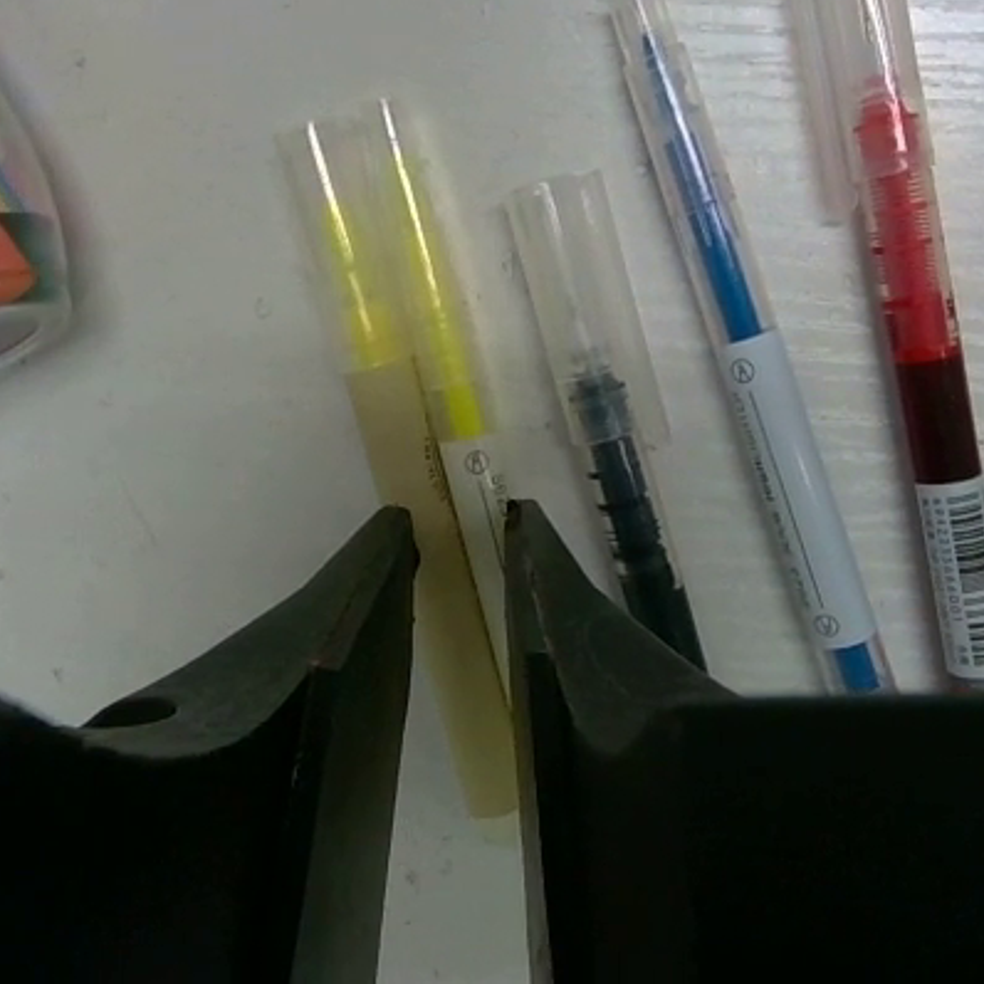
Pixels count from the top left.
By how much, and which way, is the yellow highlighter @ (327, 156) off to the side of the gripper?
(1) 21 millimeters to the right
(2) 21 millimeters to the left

(2) 21 millimeters to the left

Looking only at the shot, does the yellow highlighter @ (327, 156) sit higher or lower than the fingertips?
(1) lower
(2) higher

(2) higher

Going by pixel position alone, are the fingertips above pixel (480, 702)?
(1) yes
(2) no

(1) yes

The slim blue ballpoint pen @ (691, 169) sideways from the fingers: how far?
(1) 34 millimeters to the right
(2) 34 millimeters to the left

(1) 34 millimeters to the right

